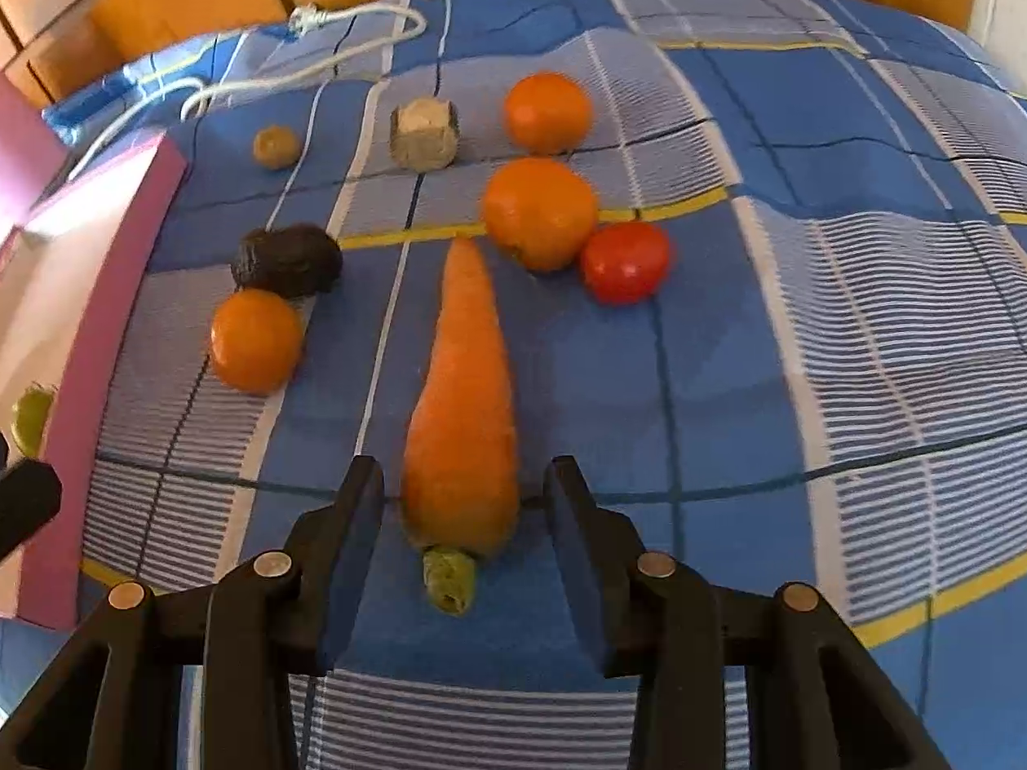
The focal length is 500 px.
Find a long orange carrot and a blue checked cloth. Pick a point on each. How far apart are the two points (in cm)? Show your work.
Long orange carrot: pixel (462, 410), depth ~ 12.5 cm
Blue checked cloth: pixel (841, 337), depth ~ 12.9 cm
Offset in the image plane ~ 12.5 cm
Depth offset = 12.9 - 12.5 = 0.4 cm
Total distance = sqrt(offset in the image plane**2 + depth offset**2) = sqrt(12.5**2 + 0.4**2) = 12.5 cm
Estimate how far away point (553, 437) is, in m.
0.139
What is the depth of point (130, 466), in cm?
16.3
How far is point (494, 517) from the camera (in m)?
0.109
